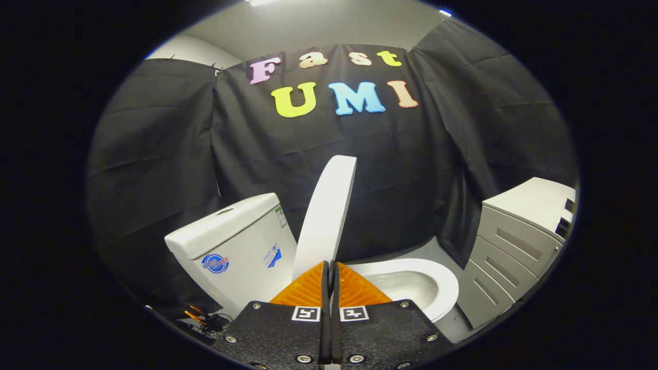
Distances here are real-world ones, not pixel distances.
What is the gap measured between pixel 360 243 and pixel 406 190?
0.507 metres

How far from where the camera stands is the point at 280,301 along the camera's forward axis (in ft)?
0.258

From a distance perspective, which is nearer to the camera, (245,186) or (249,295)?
(249,295)

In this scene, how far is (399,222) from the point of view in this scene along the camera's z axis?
1067 mm

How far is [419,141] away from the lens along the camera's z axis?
38.71 inches

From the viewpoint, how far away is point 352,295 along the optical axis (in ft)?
0.285

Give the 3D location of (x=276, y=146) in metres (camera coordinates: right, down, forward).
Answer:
(-0.359, -0.324, 0.966)

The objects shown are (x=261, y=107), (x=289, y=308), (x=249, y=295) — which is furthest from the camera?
(x=261, y=107)

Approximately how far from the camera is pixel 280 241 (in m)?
0.419

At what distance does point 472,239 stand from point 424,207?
45.8 cm

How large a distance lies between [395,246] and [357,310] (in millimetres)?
1197

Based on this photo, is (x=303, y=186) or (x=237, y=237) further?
(x=303, y=186)

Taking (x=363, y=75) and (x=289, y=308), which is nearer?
(x=289, y=308)

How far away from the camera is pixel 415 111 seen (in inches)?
37.96

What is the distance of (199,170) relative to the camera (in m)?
0.772

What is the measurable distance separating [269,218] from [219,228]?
168mm

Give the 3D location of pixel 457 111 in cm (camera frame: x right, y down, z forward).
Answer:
(78.3, -58.3, 73.1)

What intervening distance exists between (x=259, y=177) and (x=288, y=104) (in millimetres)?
593

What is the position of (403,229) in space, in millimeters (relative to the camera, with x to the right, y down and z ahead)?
(485, 301, 1082)

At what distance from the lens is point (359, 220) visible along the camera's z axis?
1.041 m

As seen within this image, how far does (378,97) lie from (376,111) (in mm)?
136

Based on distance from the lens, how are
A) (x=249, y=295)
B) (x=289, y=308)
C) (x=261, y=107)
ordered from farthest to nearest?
(x=261, y=107)
(x=249, y=295)
(x=289, y=308)

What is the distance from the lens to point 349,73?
0.953 metres
